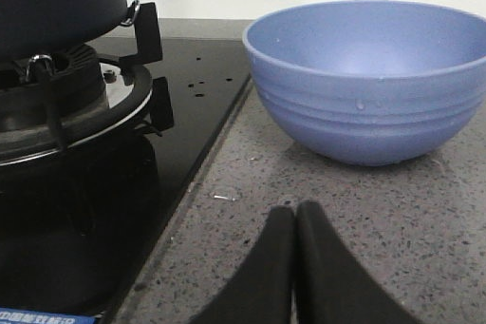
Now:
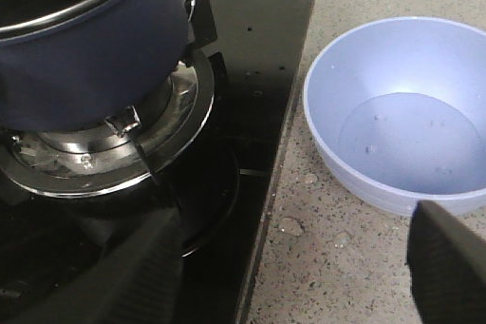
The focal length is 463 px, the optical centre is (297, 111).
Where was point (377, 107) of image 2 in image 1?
hidden
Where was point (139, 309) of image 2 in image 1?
on the gripper
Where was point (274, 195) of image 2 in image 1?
[208, 169]
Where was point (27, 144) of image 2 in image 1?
out of view
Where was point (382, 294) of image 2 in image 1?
hidden
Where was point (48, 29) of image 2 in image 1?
out of view
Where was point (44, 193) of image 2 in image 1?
out of view
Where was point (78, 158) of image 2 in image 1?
out of view
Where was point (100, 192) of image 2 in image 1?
out of view
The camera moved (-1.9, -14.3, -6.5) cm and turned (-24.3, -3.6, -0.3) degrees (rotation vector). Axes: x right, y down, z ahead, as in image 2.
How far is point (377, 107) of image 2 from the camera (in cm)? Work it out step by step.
Match in image 1: hidden, so can't triangulate
Depth: about 36.4 cm
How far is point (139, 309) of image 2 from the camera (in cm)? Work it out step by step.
Match in image 1: it moves with the camera, so can't triangulate
Depth: about 8.5 cm
